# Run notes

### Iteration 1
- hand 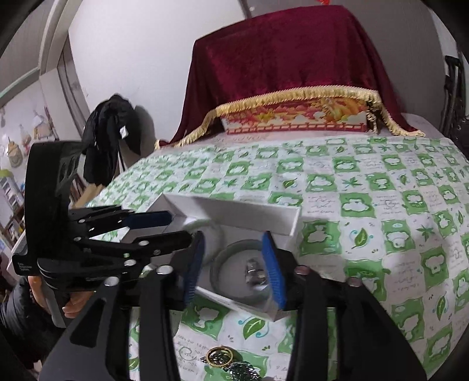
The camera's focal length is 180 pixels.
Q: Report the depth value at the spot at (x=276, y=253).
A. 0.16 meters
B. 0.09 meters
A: B. 0.09 meters
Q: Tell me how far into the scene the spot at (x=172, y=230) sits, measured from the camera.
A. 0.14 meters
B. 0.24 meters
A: B. 0.24 meters
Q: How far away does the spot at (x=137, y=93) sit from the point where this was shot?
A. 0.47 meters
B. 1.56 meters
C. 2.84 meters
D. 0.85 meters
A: D. 0.85 meters

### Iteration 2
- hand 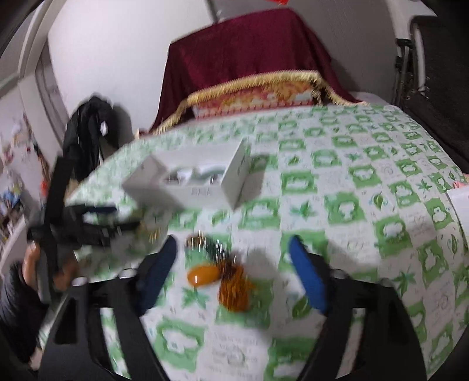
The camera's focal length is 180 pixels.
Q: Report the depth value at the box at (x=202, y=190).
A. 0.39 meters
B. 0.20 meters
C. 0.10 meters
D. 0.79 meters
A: B. 0.20 meters
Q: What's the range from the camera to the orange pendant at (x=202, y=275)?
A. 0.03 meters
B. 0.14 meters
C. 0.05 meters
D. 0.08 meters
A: B. 0.14 meters
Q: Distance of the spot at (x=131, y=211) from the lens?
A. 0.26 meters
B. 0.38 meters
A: A. 0.26 meters

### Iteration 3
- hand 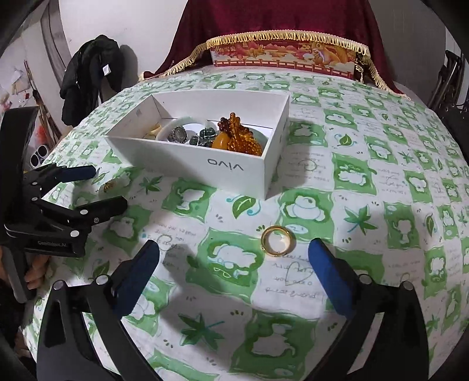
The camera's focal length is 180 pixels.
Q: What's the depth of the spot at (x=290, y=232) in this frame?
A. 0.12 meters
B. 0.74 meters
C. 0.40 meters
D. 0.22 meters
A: A. 0.12 meters
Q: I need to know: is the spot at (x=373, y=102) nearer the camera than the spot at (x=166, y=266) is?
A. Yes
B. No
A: B. No
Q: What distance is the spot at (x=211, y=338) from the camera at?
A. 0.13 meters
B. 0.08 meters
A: B. 0.08 meters
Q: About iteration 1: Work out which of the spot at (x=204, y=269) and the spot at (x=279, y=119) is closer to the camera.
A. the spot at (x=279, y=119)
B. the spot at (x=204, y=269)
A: B. the spot at (x=204, y=269)
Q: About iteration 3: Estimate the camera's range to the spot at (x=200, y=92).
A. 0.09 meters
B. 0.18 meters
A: B. 0.18 meters
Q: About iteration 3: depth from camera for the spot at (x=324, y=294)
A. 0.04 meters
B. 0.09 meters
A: B. 0.09 meters
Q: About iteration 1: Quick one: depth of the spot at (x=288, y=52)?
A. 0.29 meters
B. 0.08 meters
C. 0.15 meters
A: A. 0.29 meters
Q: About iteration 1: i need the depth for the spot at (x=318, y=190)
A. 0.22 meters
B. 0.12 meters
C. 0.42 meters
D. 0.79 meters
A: A. 0.22 meters
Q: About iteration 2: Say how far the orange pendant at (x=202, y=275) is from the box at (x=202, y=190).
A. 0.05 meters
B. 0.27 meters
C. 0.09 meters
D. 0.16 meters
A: C. 0.09 meters
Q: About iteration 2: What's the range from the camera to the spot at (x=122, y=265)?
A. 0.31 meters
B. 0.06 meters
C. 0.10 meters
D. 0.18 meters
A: D. 0.18 meters
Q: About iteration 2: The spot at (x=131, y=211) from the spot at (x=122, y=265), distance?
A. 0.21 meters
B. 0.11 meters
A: B. 0.11 meters
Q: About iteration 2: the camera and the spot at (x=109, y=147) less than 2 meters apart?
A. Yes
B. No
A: A. Yes
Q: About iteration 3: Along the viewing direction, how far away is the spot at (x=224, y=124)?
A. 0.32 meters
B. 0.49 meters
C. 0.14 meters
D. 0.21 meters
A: C. 0.14 meters
